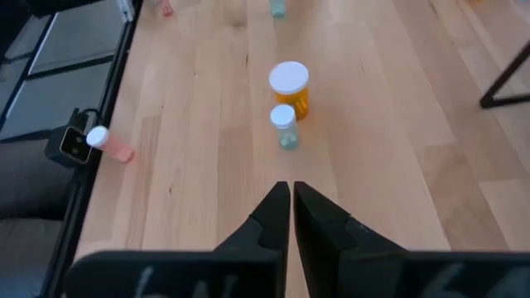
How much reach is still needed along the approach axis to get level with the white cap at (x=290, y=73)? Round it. 0.22m
